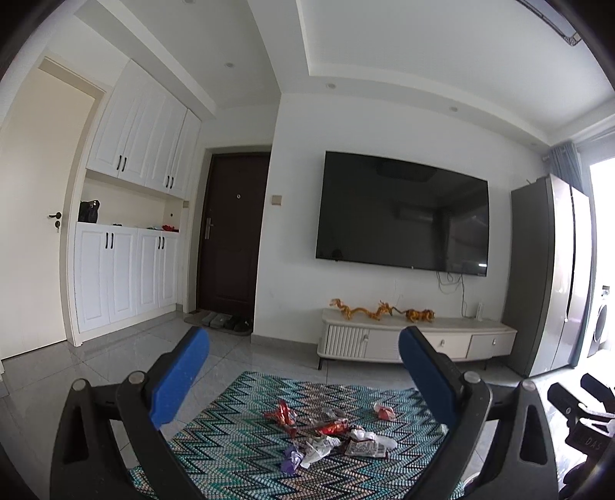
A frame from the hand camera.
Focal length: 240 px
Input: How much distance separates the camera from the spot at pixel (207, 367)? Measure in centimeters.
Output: Estimated at 141.4cm.
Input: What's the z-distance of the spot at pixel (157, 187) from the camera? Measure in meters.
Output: Roughly 1.964m from the viewpoint.
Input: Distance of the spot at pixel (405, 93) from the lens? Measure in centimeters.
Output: 160.6cm.
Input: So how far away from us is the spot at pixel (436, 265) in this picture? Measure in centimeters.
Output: Around 173.0cm.
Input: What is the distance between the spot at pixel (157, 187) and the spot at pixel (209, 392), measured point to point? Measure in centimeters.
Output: approx 194.5cm
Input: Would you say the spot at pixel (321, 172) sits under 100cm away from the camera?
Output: no
